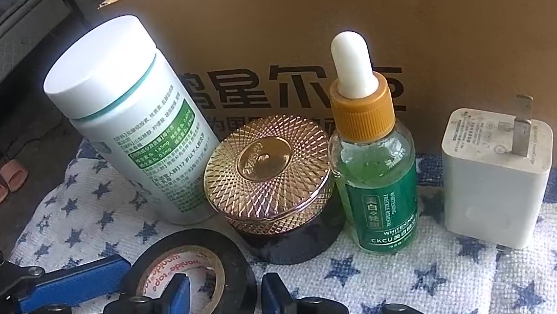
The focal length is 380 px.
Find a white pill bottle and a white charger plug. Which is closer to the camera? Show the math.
White pill bottle: pixel (138, 129), depth ≈ 15.1 cm
White charger plug: pixel (496, 181), depth ≈ 10.5 cm
Depths: 10.5 < 15.1
Closer: white charger plug
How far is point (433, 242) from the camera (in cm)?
14.2
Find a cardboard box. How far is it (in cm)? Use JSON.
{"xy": [409, 12], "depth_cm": 11.8}
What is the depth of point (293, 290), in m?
0.156
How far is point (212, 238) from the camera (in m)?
0.156
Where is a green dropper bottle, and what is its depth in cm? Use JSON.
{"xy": [376, 170], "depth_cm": 11.7}
